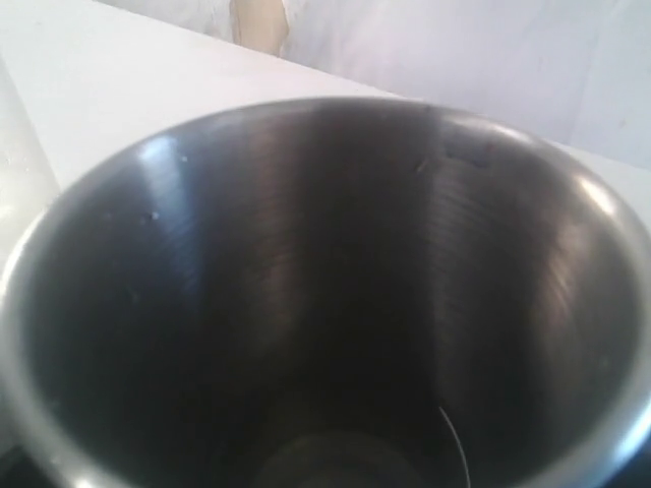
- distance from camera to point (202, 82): 497mm
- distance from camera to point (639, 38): 346mm
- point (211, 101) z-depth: 463mm
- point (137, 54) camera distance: 566mm
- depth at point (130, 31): 633mm
